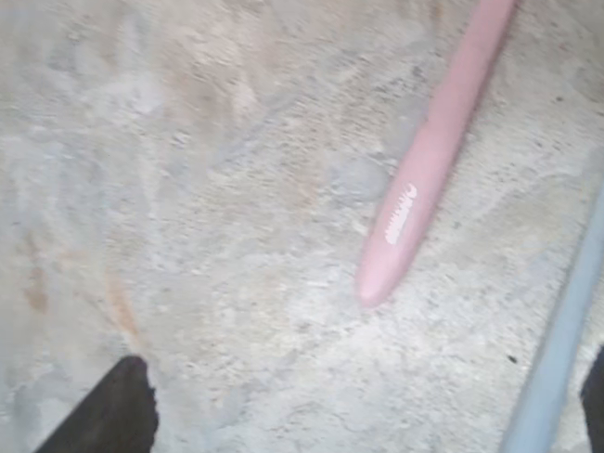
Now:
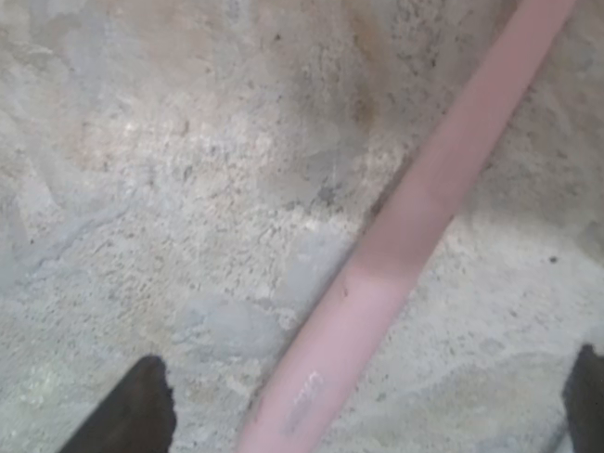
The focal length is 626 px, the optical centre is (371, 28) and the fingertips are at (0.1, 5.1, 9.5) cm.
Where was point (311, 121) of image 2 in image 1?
[406, 23]
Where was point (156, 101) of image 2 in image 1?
[318, 23]
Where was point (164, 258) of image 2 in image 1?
[317, 130]
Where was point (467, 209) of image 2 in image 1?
[501, 69]
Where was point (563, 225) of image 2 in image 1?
[562, 72]
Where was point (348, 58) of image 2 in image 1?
out of view
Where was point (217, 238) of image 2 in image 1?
[350, 110]
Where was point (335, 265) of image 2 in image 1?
[420, 122]
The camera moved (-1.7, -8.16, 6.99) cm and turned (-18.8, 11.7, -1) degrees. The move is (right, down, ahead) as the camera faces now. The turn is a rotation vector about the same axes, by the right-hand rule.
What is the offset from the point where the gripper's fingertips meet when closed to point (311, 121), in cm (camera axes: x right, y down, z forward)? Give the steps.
In image 1: (406, 23)
Lens distortion: small
Without the rotation = (406, 23) rotated by (18.8, -11.7, 1) degrees = (276, -193)
Parallax in y = -193 - 121 = -314 px
Pixels from centre = -193 - 28 = -221 px
Depth = (focal length * move down - pixels from centre * move ahead) / parallax = (626 * (-8.16) - (-221) * 6.99) / (-314) = (-5108.16 - (-1544.79)) / (-314) = -3563.37 / (-314) = 11.3 cm
Right of the camera = (x - centre x) * depth / focal length = (311 - 371) * 11.3 / 626 = -1.1 cm
Down from the camera = (y - centre y) * depth / focal length = (121 - 28) * 11.3 / 626 = 1.7 cm
Offset = (right, down, depth) - fingertips = (-1.1, 1.7, 11.3) - (0.1, 5.1, 9.5) = (-1.2, -3.4, 1.8) cm
If I closed now, would that point be between the fingertips? no
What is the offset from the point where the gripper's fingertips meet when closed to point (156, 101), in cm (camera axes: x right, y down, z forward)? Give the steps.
In image 1: (318, 23)
Lens distortion: small
Without the rotation = (318, 23) rotated by (18.8, -11.7, 1) degrees = (178, -198)
Parallax in y = -198 - 101 = -299 px
Pixels from centre = -198 - 28 = -226 px
Depth = (focal length * move down - pixels from centre * move ahead) / parallax = (626 * (-8.16) - (-226) * 6.99) / (-299) = (-5108.16 - (-1579.74)) / (-299) = -3528.42 / (-299) = 11.8 cm
Right of the camera = (x - centre x) * depth / focal length = (156 - 371) * 11.8 / 626 = -4.1 cm
Down from the camera = (y - centre y) * depth / focal length = (101 - 28) * 11.8 / 626 = 1.4 cm
Offset = (right, down, depth) - fingertips = (-4.1, 1.4, 11.8) - (0.1, 5.1, 9.5) = (-4.2, -3.7, 2.3) cm
If I closed now, would that point be between the fingertips? no
